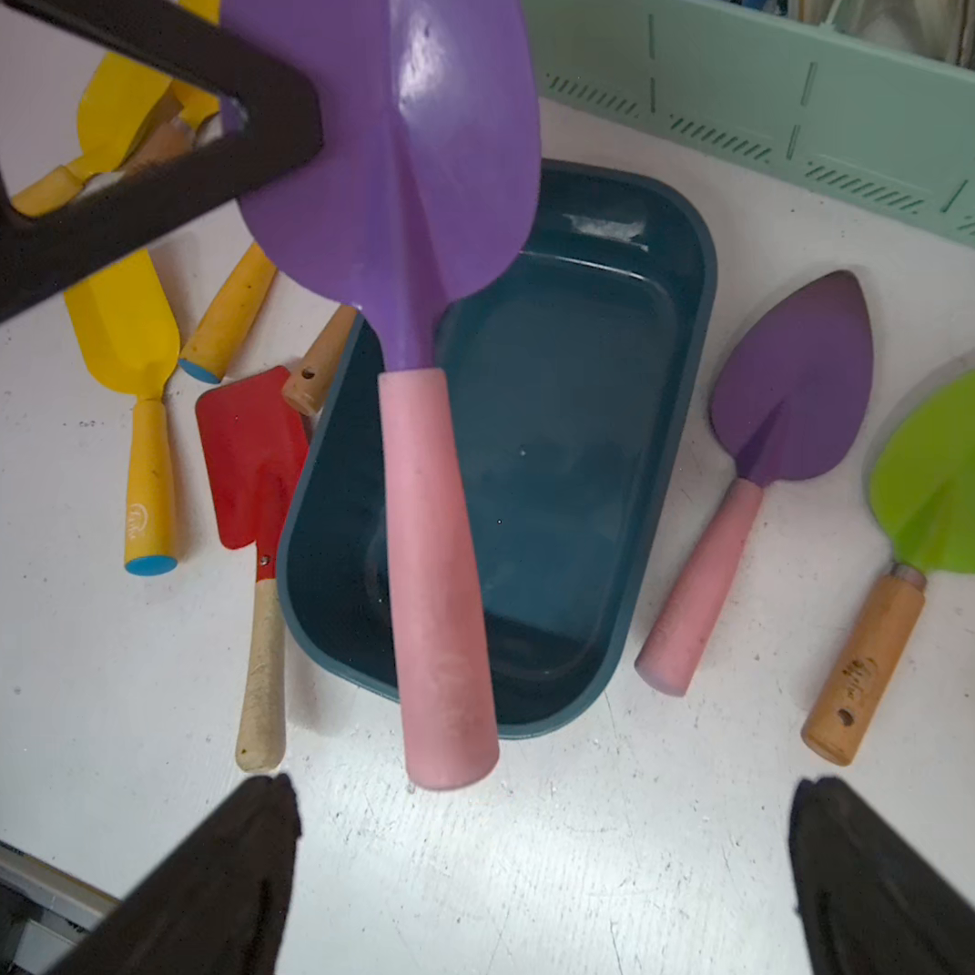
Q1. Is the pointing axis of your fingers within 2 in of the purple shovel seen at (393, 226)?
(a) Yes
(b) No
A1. (b)

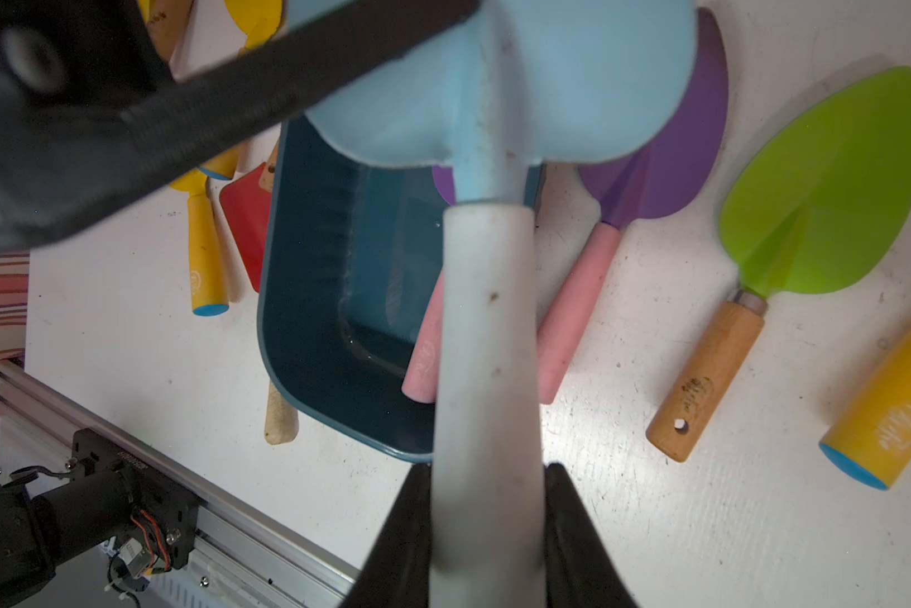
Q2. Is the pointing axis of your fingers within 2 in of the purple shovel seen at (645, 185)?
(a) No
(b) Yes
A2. (a)

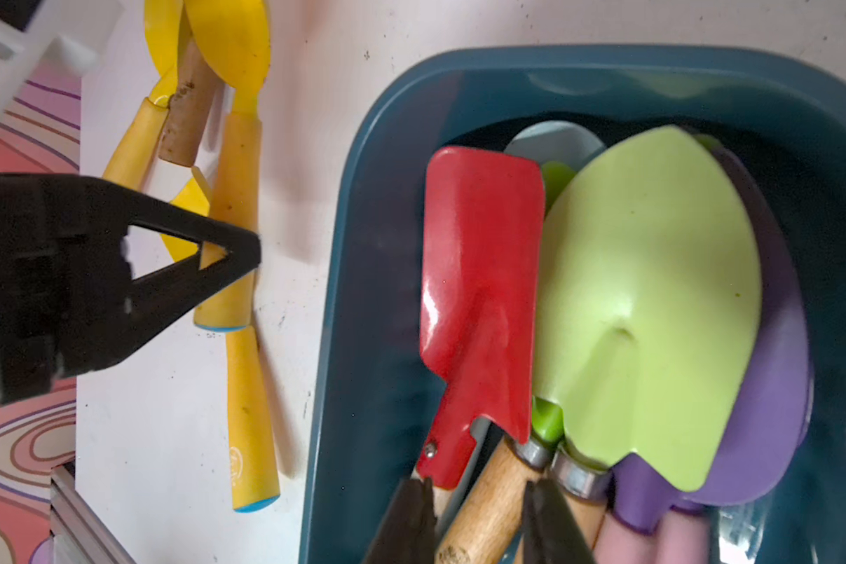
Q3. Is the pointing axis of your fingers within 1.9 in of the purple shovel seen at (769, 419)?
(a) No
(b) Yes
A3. (a)

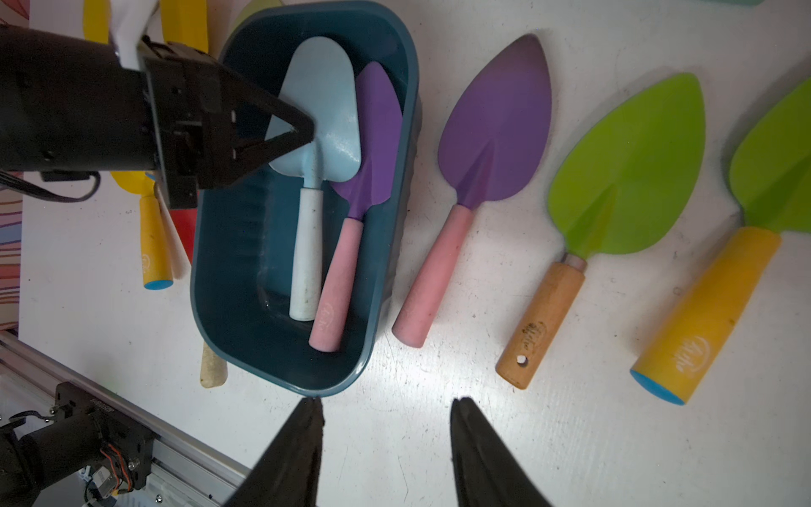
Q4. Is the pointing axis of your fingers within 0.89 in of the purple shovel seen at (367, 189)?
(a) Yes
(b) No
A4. (b)

